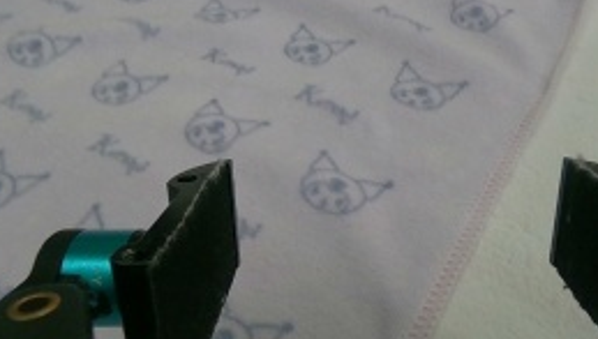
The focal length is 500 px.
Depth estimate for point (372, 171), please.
173 millimetres from the camera.
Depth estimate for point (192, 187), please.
92 millimetres from the camera.
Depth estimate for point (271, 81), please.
207 millimetres from the camera.
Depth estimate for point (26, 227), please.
173 millimetres from the camera.
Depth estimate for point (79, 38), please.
244 millimetres from the camera.
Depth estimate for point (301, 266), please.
153 millimetres from the camera.
